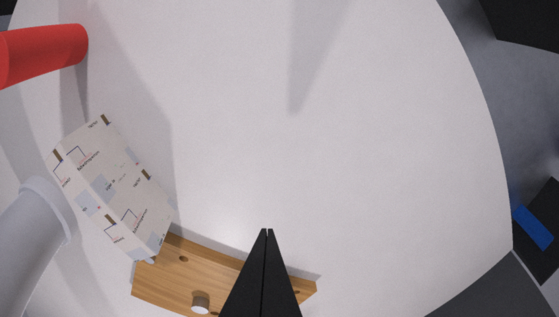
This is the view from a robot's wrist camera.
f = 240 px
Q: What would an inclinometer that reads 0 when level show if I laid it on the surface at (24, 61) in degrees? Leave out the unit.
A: 90
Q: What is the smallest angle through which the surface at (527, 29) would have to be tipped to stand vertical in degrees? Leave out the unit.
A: 0
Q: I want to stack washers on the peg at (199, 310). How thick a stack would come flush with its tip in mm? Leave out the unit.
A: 14
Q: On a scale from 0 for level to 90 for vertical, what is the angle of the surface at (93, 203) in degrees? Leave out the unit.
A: 0
